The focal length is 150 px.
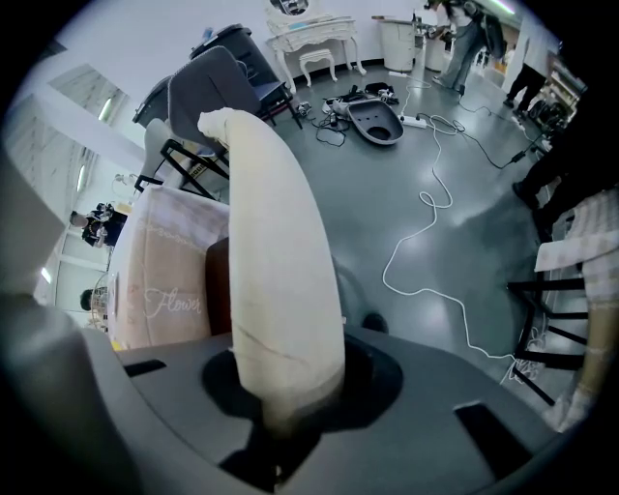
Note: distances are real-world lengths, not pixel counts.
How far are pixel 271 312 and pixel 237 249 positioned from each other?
0.034 meters

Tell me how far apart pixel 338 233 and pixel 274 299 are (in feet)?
2.325

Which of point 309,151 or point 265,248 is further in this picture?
point 309,151

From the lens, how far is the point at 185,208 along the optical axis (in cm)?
34.0

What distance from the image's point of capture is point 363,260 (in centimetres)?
67.2

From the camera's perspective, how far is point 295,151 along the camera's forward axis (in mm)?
982

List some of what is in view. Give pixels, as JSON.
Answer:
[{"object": "pale rail", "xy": [276, 261]}]

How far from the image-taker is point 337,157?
0.856 m

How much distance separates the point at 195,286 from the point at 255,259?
1.297 ft

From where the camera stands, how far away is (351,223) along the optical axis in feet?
2.395

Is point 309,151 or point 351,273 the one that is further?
point 309,151

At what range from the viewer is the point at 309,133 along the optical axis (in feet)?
3.236

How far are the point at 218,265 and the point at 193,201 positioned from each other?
0.709 ft

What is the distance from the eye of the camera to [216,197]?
113.4 cm

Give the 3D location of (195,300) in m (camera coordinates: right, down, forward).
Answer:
(-0.296, 0.133, 0.324)

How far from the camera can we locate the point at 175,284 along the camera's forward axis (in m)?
0.269

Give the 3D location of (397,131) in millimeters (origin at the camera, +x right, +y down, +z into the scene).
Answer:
(609, -797, 713)

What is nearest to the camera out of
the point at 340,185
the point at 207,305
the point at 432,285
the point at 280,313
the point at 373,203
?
the point at 280,313
